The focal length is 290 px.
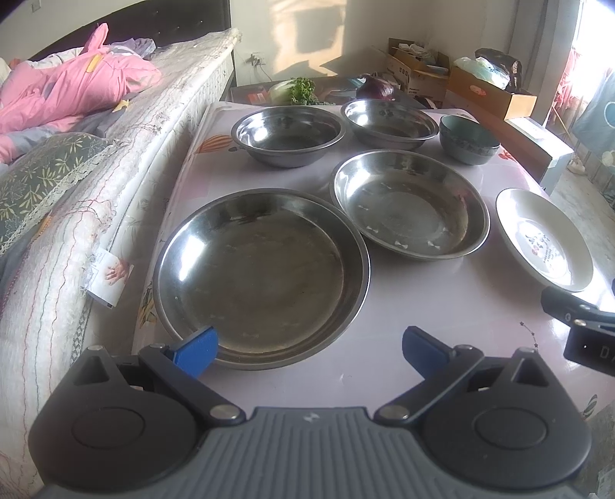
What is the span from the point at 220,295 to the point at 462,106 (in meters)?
1.236

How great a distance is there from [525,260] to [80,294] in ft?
1.592

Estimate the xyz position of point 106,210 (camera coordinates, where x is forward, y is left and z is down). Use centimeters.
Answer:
(28.0, 24.7, -6.3)

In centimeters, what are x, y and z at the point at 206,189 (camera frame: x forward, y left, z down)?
(37.1, 14.2, -10.2)

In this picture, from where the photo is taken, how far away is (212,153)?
16.95 inches

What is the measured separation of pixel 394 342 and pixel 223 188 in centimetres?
29.0

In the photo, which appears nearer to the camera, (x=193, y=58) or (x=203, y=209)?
(x=203, y=209)

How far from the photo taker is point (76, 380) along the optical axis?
0.061m

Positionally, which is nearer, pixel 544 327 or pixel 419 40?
pixel 544 327

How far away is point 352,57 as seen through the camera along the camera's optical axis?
159.4cm

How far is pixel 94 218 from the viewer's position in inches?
10.14

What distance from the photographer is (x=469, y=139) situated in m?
0.442

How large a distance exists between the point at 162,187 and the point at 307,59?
5.389 feet

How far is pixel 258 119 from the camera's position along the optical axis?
1.358ft

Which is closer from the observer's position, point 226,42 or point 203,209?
point 203,209

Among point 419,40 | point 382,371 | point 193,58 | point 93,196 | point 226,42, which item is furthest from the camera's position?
point 419,40

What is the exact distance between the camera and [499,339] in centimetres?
23.8

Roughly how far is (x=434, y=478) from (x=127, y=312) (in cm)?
38.3

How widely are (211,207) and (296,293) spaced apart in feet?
0.426

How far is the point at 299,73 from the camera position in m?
1.658

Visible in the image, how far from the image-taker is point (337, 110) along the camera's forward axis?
1.764 ft

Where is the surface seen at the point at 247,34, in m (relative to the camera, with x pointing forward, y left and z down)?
(1.374, 0.400, -1.457)

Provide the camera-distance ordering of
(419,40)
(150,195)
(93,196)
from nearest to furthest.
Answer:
(93,196) → (150,195) → (419,40)
